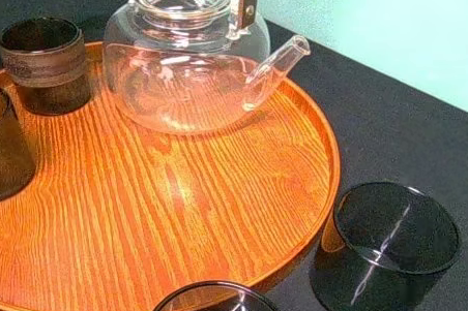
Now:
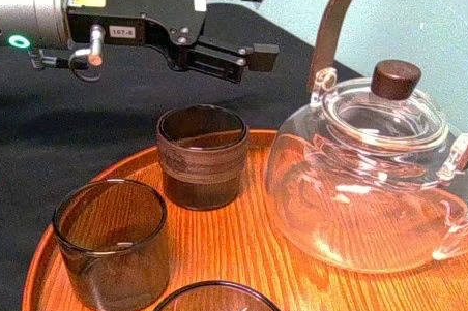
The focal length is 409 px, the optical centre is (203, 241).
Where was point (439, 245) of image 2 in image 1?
[244, 96]
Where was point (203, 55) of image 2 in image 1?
out of view
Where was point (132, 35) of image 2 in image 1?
out of view
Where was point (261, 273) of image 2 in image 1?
[115, 151]
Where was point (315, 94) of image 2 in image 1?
out of view
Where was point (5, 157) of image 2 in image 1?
out of view
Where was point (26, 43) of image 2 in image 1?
out of view
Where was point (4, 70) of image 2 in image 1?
out of view
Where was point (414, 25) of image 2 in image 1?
out of view
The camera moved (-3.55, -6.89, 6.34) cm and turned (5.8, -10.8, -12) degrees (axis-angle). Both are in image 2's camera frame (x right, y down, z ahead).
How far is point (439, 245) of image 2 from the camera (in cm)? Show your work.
In image 1: (244, 96)
Lens distortion: small
Corrected for the turn = (244, 96) rotated by (-5.8, 10.8, 12) degrees = (347, 156)
Shift in x = 347 - 439 = -92 px
Pixels from centre = 347 - 203 = 144 px
Depth = (focal length * move right - pixels from centre * move ahead) / shift = (409 * (-3.55) - 144 * 6.34) / (-92) = (-1451.95 - 912.96) / (-92) = -2364.91 / (-92) = 25.7 cm
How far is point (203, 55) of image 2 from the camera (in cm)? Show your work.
In image 1: out of view, so can't triangulate
Depth ≈ 29.0 cm
